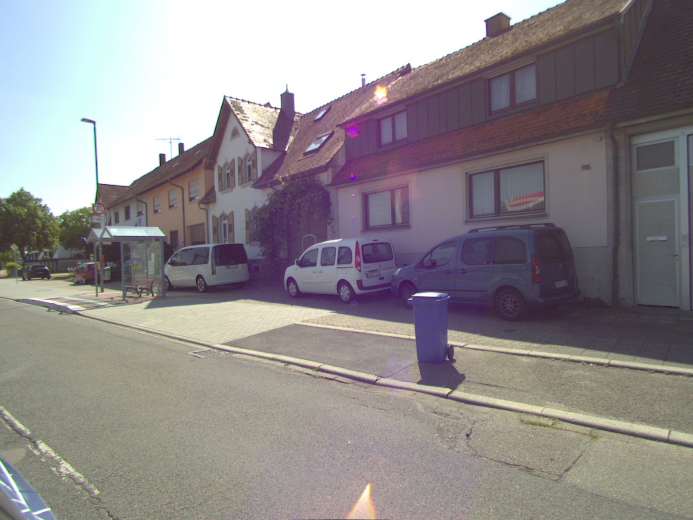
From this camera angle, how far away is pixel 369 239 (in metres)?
12.1

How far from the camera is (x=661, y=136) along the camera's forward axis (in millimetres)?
8723

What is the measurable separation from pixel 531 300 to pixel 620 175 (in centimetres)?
343

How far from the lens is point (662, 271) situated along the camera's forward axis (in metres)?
8.82

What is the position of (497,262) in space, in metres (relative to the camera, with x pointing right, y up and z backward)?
(3.04, -0.05, -8.70)

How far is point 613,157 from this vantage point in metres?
9.07

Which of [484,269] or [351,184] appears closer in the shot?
[484,269]

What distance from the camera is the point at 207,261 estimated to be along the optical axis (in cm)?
1752

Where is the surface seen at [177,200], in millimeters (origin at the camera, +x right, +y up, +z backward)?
(-11558, 3959, -29596)

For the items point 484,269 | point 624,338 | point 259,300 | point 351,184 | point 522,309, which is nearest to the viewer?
point 624,338

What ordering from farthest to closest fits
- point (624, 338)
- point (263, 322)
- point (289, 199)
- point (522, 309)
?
point (289, 199) > point (263, 322) > point (522, 309) > point (624, 338)

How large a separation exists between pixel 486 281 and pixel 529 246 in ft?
3.64

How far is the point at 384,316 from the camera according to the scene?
938cm

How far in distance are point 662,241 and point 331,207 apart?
10.6 meters

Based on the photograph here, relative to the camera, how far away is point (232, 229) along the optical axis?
23119mm

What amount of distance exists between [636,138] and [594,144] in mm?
764

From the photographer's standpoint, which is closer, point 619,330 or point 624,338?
point 624,338

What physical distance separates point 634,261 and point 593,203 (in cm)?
145

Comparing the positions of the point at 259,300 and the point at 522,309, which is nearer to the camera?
the point at 522,309

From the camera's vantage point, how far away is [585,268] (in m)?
9.55

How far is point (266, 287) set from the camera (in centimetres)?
1793

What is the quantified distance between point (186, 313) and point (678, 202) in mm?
11776

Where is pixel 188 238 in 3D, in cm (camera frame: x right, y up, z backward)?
(-1045, 140, -2869)
